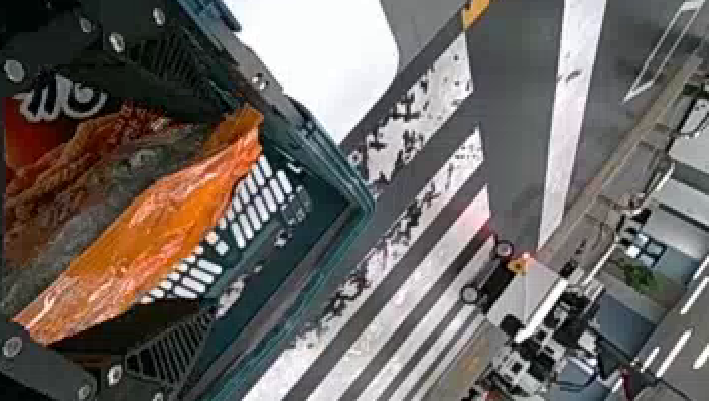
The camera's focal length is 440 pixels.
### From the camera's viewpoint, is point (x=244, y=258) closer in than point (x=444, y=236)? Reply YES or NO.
YES.

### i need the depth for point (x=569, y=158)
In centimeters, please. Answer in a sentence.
From the viewpoint of this photo, point (x=569, y=158) is 440 cm away.

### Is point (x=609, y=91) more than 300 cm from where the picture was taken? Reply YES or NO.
YES.

